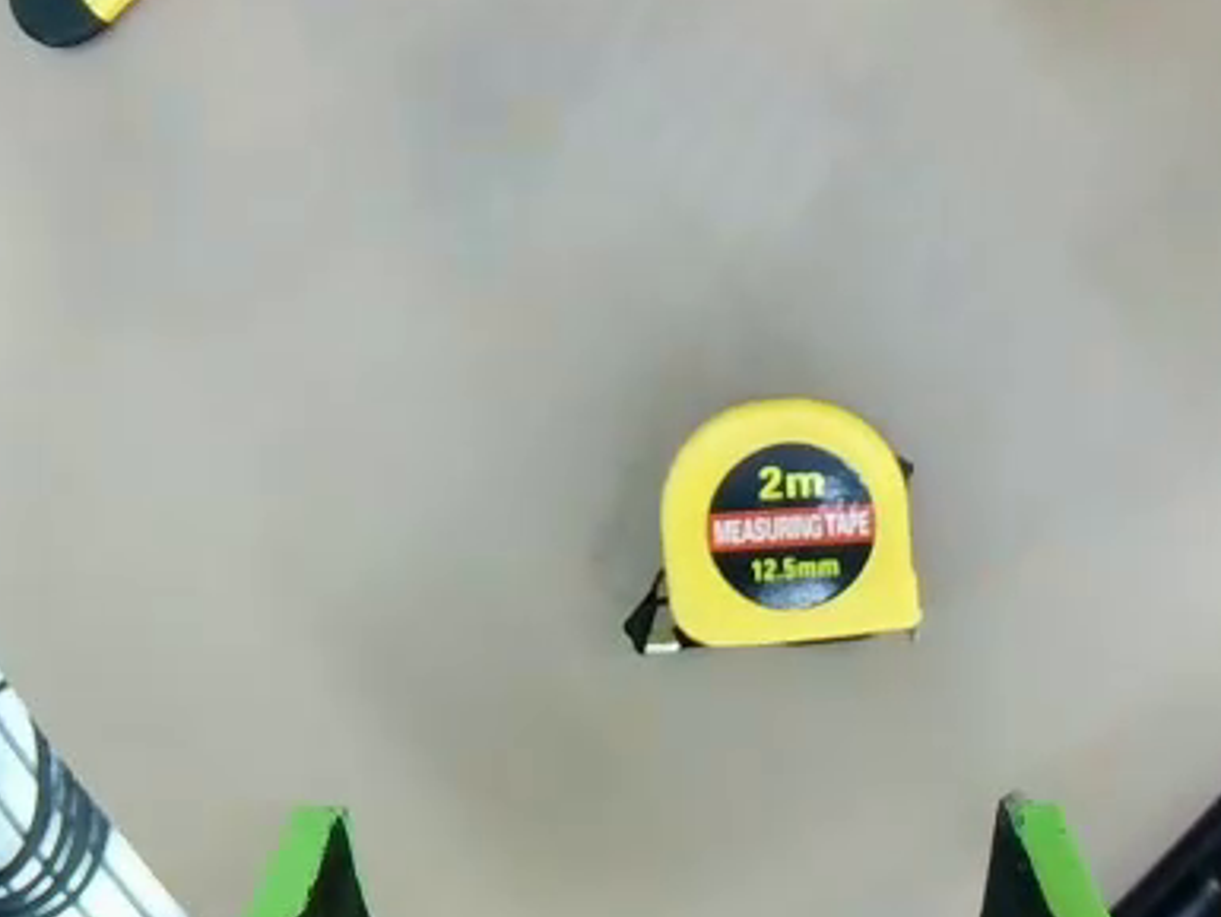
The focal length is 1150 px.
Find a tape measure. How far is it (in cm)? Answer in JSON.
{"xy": [781, 506], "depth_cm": 26.3}
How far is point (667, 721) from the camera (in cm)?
29.5
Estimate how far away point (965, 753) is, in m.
0.295
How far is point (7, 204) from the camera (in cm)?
27.7
